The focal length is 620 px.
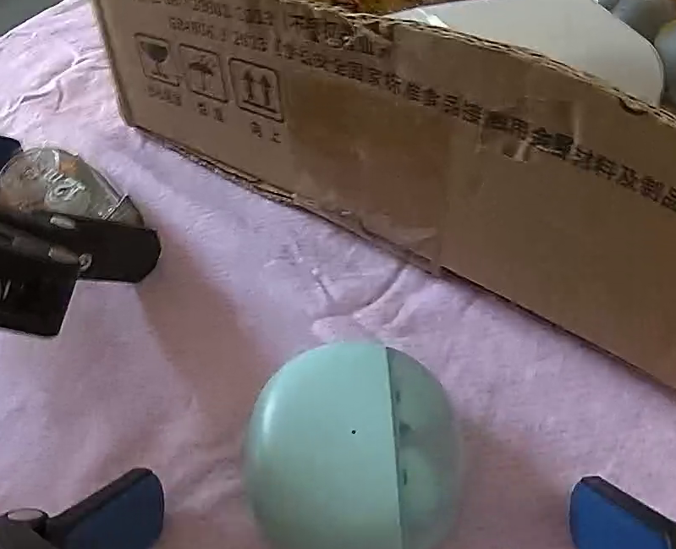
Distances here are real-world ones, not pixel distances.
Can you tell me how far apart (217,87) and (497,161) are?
0.322 feet

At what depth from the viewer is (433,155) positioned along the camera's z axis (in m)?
0.16

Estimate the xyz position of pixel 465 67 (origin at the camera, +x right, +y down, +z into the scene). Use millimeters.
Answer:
(29, -48, 137)

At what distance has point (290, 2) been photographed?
0.16 meters

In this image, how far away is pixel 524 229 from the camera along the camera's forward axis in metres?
0.16

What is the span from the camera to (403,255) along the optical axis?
0.20 metres

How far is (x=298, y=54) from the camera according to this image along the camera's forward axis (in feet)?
0.55

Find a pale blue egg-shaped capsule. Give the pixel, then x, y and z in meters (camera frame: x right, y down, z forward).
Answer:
(354, 461), at (0.003, 0.036, 0.120)

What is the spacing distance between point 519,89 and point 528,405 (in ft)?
0.28

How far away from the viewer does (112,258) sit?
18.1cm

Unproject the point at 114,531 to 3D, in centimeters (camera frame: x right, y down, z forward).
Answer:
(-4.2, 4.7, 10.5)

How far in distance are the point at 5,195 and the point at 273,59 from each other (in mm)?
124

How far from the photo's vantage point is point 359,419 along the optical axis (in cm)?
12.5

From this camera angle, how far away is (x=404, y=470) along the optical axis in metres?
0.12

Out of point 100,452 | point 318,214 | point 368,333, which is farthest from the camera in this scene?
point 318,214

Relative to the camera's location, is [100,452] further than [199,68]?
No

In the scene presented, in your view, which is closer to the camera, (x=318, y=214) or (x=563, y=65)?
(x=563, y=65)
